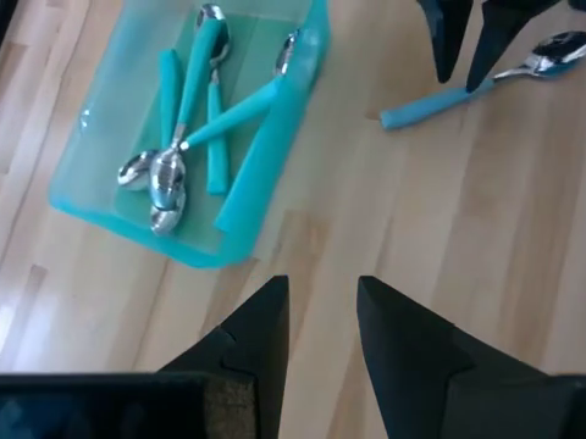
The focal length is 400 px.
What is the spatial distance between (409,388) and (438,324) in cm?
1.3

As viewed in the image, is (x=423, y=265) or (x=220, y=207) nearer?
(x=423, y=265)

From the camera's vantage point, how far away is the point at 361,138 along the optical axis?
0.341 meters

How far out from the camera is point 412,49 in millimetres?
343

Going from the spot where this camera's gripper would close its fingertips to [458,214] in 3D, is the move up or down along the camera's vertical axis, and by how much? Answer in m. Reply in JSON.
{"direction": "up", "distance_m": 0.024}

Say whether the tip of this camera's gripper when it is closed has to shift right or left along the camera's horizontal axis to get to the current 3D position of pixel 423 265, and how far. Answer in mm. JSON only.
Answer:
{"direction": "right", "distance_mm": 92}

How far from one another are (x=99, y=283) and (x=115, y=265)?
2.5 cm

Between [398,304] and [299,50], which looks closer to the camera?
[398,304]

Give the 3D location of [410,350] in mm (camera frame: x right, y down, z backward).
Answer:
(21, 23, -70)

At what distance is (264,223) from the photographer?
35.4cm

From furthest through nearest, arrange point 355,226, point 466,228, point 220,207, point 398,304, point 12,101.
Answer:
point 12,101 → point 220,207 → point 355,226 → point 466,228 → point 398,304

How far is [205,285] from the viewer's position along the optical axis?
0.359m

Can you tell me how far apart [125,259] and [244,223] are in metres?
0.143

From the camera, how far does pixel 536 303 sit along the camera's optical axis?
28.0 centimetres

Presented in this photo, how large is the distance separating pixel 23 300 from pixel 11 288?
24mm

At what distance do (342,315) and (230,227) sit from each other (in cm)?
11.7

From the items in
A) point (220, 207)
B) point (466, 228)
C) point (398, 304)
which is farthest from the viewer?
point (220, 207)

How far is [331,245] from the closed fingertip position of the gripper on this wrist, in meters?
0.224

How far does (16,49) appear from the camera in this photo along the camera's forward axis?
499mm

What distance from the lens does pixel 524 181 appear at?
11.70 inches

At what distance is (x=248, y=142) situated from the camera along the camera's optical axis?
37.1 centimetres

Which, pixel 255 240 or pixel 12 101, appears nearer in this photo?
pixel 255 240

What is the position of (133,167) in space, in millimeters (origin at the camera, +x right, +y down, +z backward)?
(-155, -51, -383)

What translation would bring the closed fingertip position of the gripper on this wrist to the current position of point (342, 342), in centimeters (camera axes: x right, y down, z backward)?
(3.1, 7.8, -20.5)

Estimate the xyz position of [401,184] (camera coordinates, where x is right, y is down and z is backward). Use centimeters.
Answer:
(8.8, -2.8, -32.4)

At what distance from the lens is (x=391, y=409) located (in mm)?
82

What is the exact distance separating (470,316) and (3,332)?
0.468 metres
